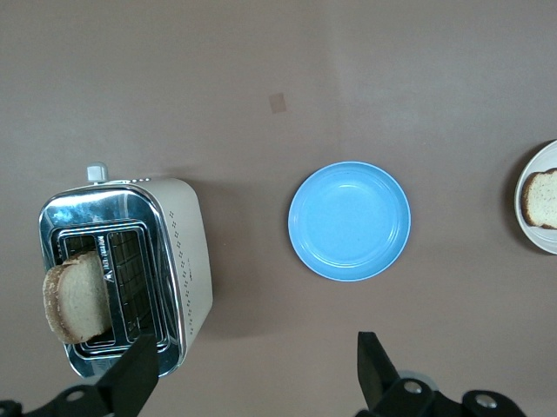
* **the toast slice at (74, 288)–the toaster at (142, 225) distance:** 10.2 cm.
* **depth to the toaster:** 38.9 cm.
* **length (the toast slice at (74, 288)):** 9.7 cm.
